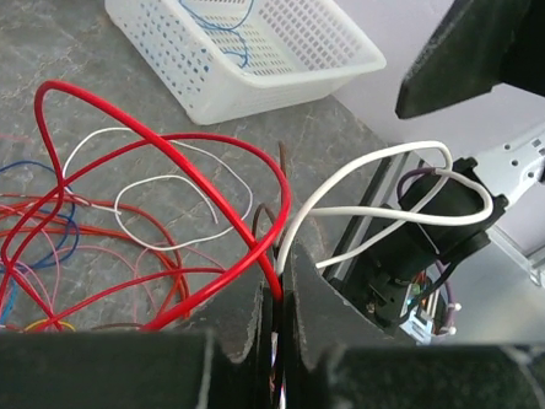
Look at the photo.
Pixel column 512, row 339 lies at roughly 3.3 cm from the camera.
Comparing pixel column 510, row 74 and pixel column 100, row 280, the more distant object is pixel column 100, row 280.
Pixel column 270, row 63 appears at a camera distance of 69.7 cm.
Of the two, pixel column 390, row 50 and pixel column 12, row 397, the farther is pixel column 390, row 50.
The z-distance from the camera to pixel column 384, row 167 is 71.3 cm.
